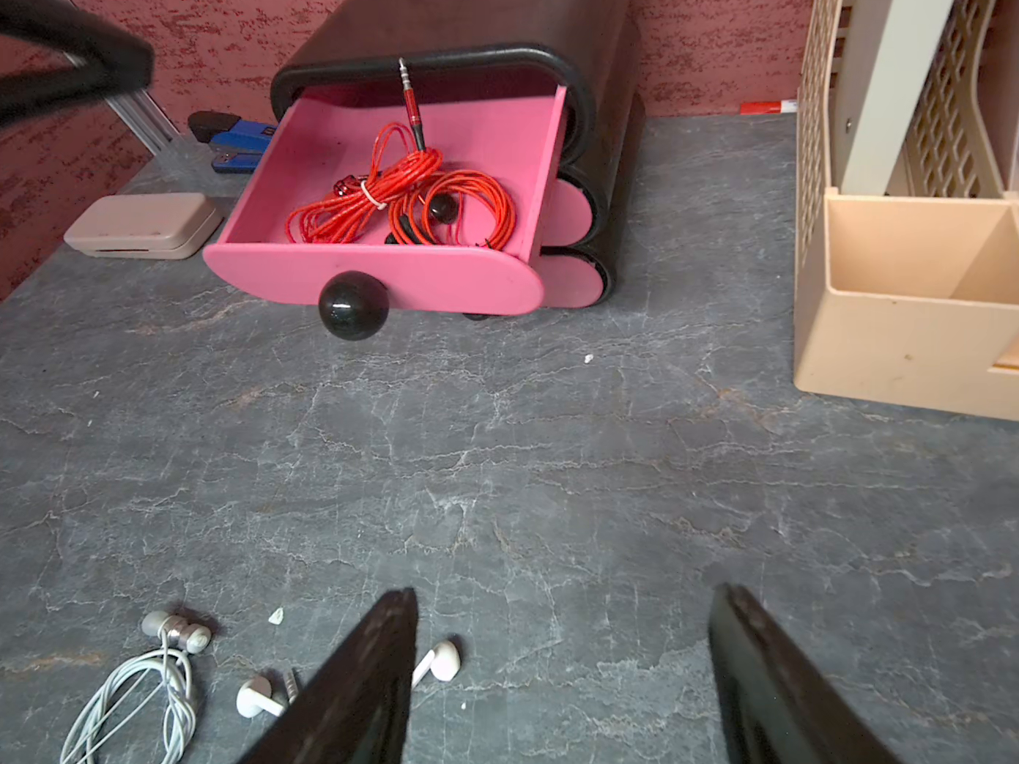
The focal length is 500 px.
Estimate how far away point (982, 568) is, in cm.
24.0
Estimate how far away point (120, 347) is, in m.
0.46
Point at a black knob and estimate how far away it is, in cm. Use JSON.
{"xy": [353, 308], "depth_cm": 22.1}
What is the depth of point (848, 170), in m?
0.26
